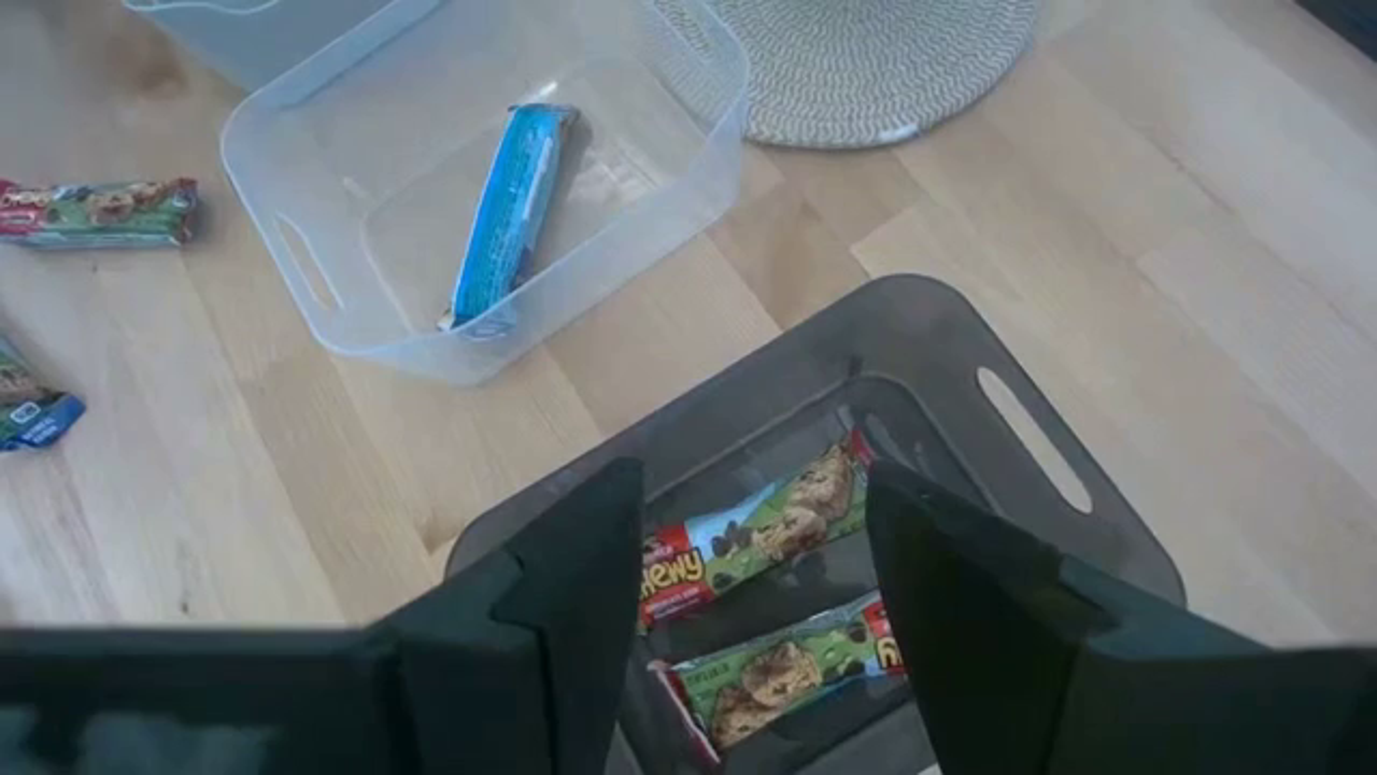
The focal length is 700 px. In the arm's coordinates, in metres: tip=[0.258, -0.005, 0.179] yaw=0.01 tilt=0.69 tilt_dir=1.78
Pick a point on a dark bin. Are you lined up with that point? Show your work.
Dark bin: pixel (807, 528)
Going straight down, the gripper lands at: (785, 570)
Error right in the image ≈ 0.010 m
Error up in the image ≈ 0.014 m
Image right, in the arm's axes = (cos(yaw), sin(yaw)) = (cos(0.01), sin(0.01)) = (1.000, 0.010)
Image up, in the arm's axes = (-sin(yaw), cos(yaw)) = (-0.010, 1.000)
Move = error right × image right + error up × image up = 0.010 × (1.000, 0.010) + 0.014 × (-0.010, 1.000) = (0.010, 0.014) m
Target = tip + move = (0.258, -0.005) + (0.010, 0.014) = (0.268, 0.009) m
Length of the move = √(0.010² + 0.014²) = 0.017 m
Lined up (within 0.02 m)? 0.017 < 0.02, so yes
